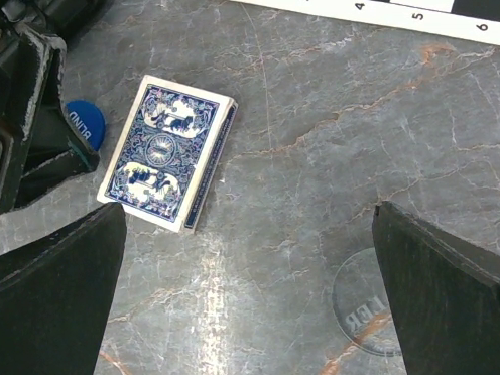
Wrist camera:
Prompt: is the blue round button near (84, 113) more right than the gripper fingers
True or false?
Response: false

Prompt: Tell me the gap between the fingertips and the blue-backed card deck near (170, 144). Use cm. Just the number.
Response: 13.9

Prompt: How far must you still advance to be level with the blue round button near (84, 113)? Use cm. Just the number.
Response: 14.6

